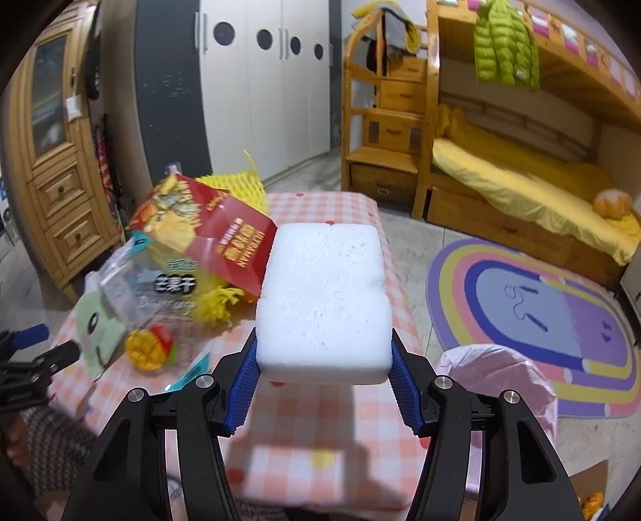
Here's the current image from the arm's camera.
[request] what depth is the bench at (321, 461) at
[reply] It's roughly 4.9 in from the lens.
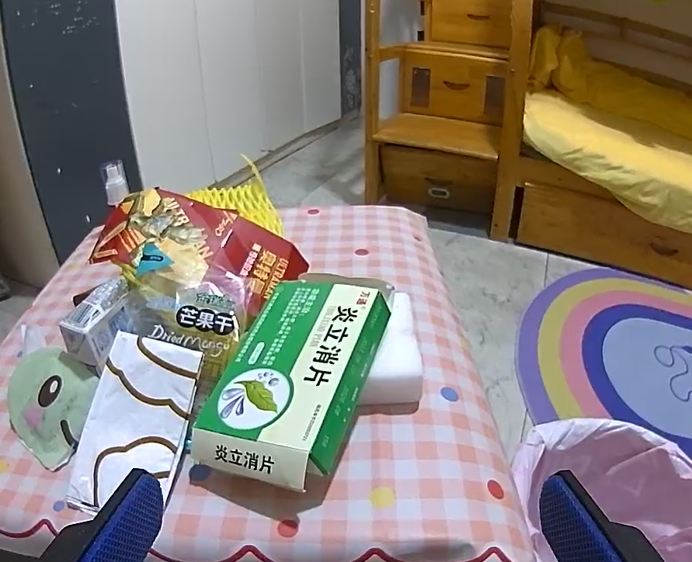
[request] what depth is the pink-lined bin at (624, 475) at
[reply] It's roughly 19.1 in from the lens.
